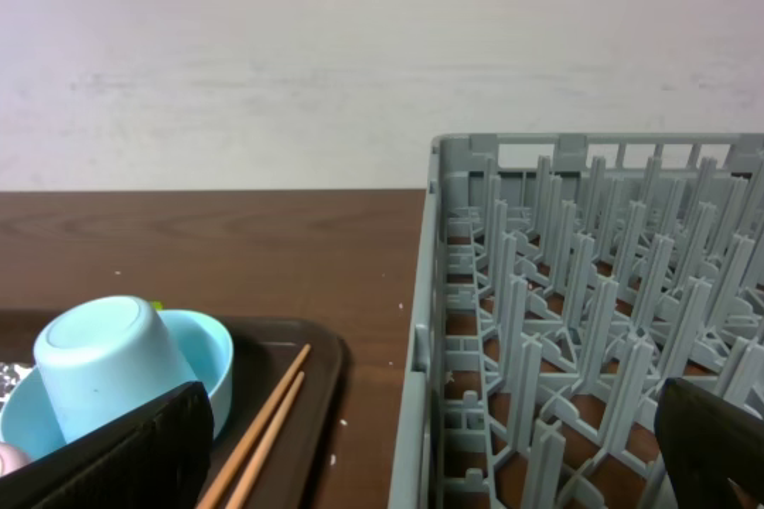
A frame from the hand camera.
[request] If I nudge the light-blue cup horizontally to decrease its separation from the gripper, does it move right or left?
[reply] Right.
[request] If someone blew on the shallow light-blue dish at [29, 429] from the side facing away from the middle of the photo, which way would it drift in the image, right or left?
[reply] Right.
